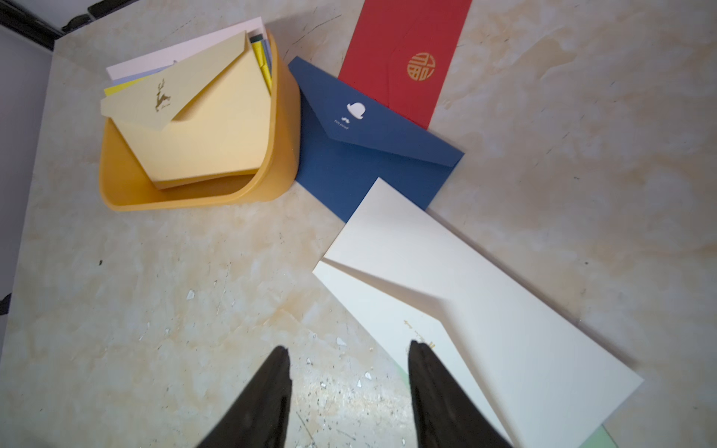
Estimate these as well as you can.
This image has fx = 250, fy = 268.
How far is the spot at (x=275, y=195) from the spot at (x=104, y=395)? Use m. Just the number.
0.362
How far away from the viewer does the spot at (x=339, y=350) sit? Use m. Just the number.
0.240
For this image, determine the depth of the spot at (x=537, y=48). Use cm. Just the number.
21.6
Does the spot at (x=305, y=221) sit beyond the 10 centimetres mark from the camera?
yes
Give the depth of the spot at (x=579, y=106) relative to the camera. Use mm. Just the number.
200
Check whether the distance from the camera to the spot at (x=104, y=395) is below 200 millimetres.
no
